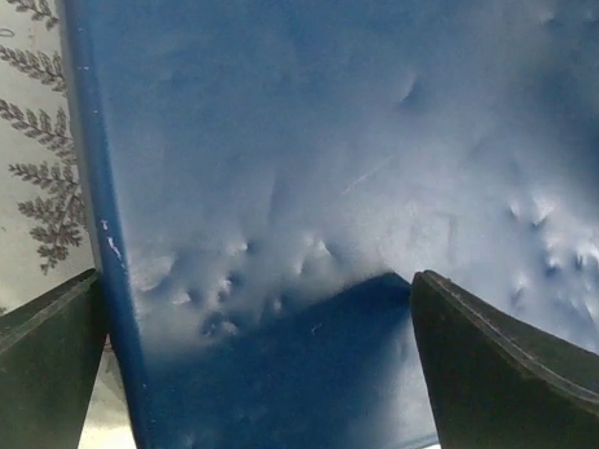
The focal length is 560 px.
Along the viewing direction, how far away is the spot at pixel x=582, y=322 in m? Leave out the unit.
Answer: 0.169
how far away is the spot at pixel x=459, y=448 from the camera in this shot
(Unit: m) Leave out the unit.
Answer: 0.116
How far away from the viewer does the spot at pixel x=167, y=333 sit in m? Leave out the unit.
Answer: 0.127
How far away from the viewer does the spot at pixel x=298, y=368 sit in m? Leave out the unit.
Answer: 0.138
From the viewpoint of this shot, is the spot at pixel x=154, y=378 under 0.08 m away?
Answer: no
